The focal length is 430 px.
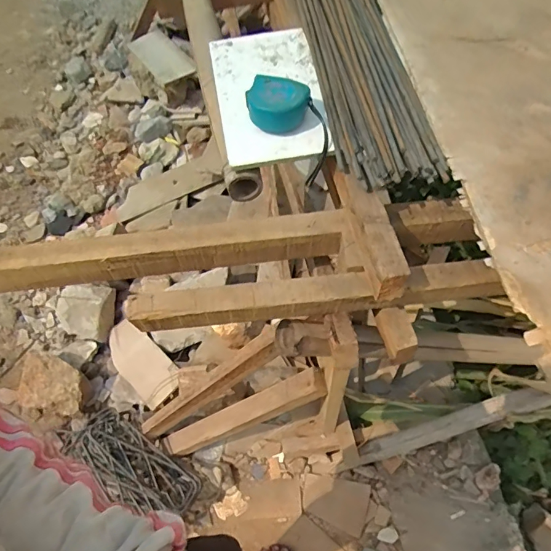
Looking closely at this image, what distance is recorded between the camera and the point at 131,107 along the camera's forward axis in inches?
87.97

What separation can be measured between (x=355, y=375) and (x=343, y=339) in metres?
0.887

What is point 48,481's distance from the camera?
342 millimetres

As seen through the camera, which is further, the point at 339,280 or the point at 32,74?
the point at 32,74

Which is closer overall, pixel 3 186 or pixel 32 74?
pixel 3 186

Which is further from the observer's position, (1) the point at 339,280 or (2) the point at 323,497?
(2) the point at 323,497

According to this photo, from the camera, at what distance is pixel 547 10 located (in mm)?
673

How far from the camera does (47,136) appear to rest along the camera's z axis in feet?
6.701

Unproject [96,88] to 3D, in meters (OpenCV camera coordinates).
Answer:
(-0.956, -0.999, 2.291)

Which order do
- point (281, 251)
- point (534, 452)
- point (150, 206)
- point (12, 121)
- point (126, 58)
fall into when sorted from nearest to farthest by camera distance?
point (281, 251) < point (534, 452) < point (150, 206) < point (12, 121) < point (126, 58)

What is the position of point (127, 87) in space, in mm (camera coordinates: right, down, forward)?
(-769, -980, 2233)

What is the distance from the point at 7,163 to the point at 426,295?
2.055 metres

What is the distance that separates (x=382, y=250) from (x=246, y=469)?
1.038 meters

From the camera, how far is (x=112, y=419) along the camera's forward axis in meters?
1.275

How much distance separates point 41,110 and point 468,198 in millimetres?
2297

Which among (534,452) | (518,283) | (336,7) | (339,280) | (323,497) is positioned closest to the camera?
(518,283)

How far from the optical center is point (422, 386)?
1.395m

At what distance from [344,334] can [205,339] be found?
0.887m

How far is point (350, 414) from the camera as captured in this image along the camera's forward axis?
4.191 ft

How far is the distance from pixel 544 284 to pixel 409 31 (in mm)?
454

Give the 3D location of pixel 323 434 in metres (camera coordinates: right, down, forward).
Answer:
(0.141, 0.472, 1.274)

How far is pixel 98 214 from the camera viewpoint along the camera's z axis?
1780 mm

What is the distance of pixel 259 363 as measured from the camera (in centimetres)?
92.1
